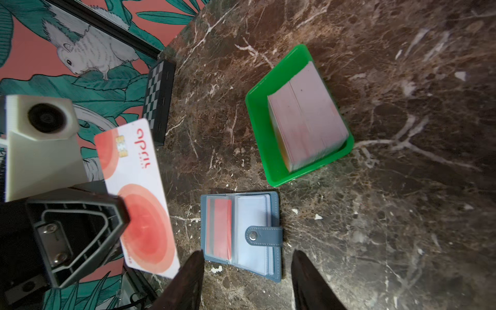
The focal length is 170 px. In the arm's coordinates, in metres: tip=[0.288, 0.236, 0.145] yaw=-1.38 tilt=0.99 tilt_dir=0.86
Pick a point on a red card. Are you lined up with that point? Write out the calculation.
Red card: pixel (221, 228)
Spot straight below the gripper: (330, 234)
Gap right in the image ≈ -0.163 m
Gap up in the image ≈ -0.005 m (measured parallel to the ground, though from here the point appears above the landing spot)
Image right, in the arm's axes = (cos(yaw), sin(yaw)) = (cos(-1.38), sin(-1.38)) = (0.190, -0.982)
Image up, in the arm's axes = (-sin(yaw), cos(yaw)) = (0.982, 0.190)
Move = gap right * image right + gap up * image up = -0.163 * (0.190, -0.982) + (-0.005) * (0.982, 0.190) = (-0.036, 0.159) m
Goal = tip + move = (0.288, 0.236) + (-0.036, 0.159) = (0.252, 0.395) m
Length of the move = sqrt((-0.036)^2 + 0.159^2) = 0.163 m
Lined up (within 0.02 m)? 0.163 >= 0.02, so no
